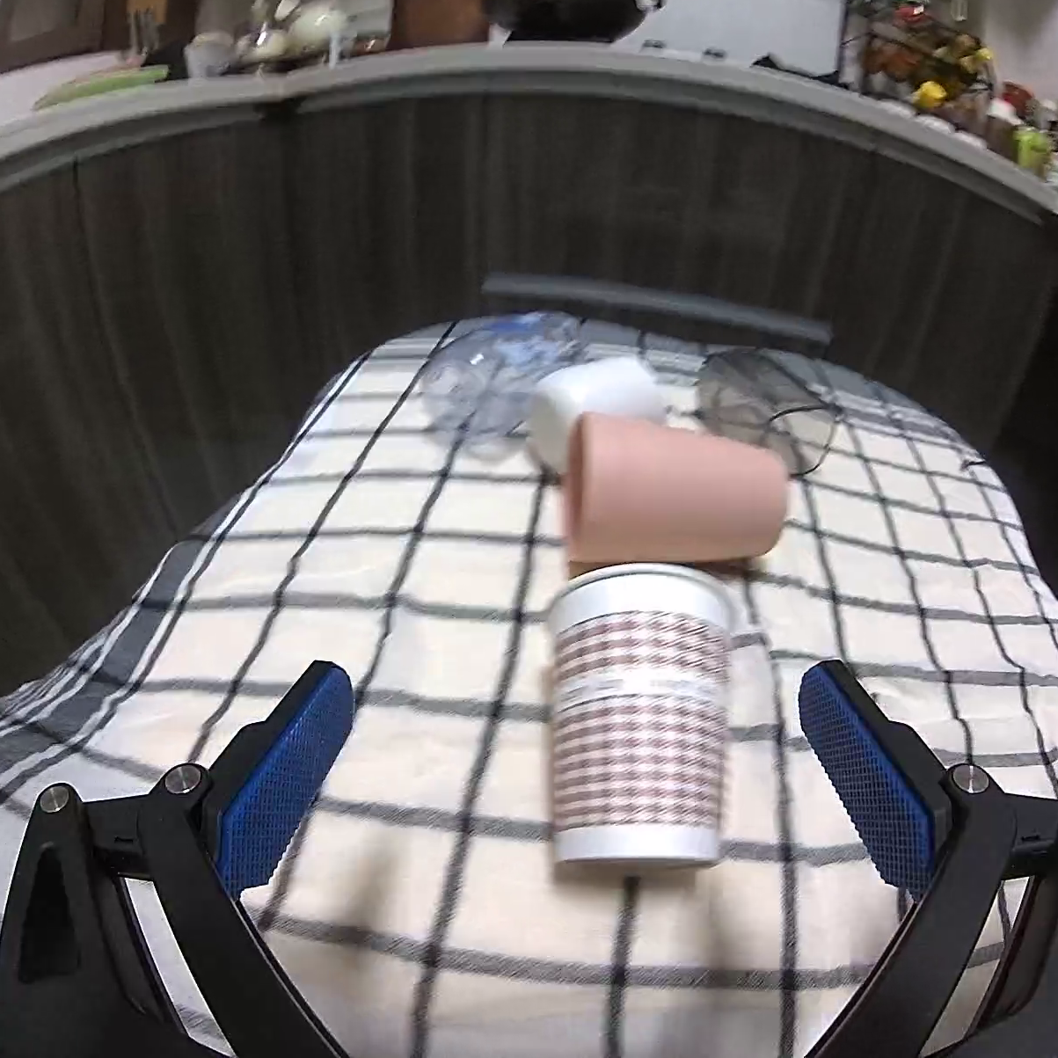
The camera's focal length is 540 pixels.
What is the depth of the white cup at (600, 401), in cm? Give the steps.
Actual size ≈ 8.4 cm
Opposite edges: (530, 437), (654, 374)
Size in the image = √((654 - 530)² + (437 - 374)²) = 139 px
Distance from the camera = focal length · actual size / size in the image = 540 · 8.4 / 139 = 32.6 cm
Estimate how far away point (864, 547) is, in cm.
30.5
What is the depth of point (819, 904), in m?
0.145
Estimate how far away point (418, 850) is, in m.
0.158
